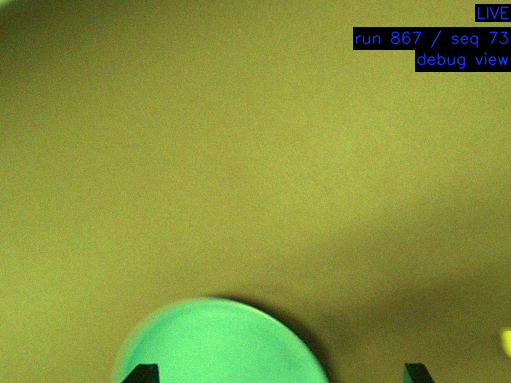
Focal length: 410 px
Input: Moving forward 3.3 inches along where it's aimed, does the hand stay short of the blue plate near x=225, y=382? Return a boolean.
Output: true
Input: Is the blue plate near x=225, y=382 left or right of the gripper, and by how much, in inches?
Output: left: 2.5 inches
